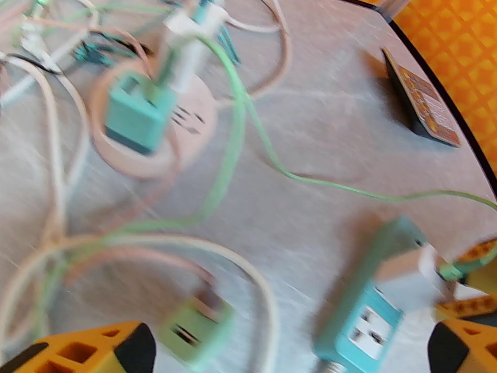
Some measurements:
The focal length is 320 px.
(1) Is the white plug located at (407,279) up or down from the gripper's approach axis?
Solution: down
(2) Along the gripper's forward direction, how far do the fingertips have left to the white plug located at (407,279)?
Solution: 0.094 meters
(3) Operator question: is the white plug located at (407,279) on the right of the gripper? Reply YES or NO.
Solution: YES
